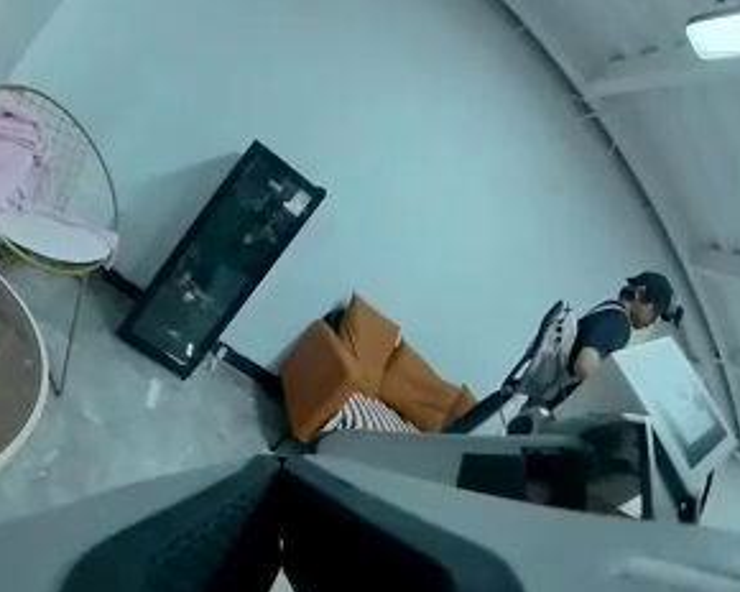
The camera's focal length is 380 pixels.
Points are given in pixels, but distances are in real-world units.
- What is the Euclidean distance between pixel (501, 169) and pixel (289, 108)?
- 136 cm
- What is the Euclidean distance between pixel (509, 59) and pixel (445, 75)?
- 51 cm
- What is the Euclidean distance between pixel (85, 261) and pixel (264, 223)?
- 86 cm
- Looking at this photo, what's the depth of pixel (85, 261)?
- 77 cm
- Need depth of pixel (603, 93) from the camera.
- 231 cm
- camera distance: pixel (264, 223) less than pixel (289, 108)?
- Yes
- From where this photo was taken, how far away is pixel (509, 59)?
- 222 cm
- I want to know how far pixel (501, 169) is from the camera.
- 237 cm
